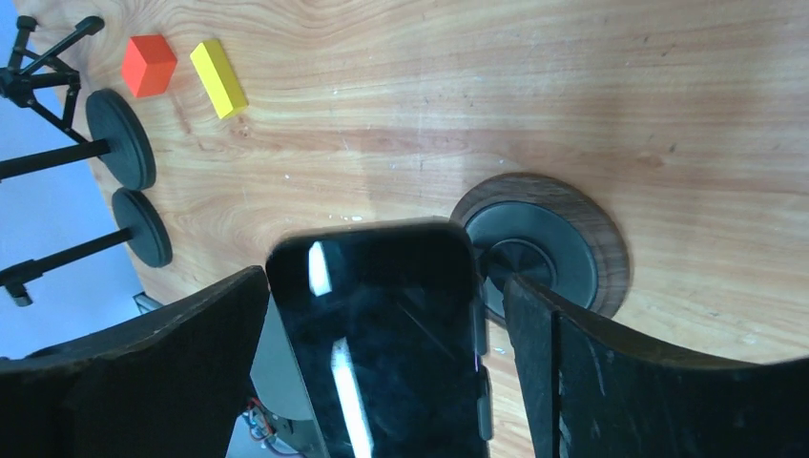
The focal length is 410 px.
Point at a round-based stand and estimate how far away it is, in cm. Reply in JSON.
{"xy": [114, 123], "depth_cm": 41.8}
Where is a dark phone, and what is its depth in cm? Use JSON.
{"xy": [375, 285], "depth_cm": 13.0}
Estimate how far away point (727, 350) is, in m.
0.173
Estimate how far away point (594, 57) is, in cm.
15.9
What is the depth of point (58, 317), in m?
0.629
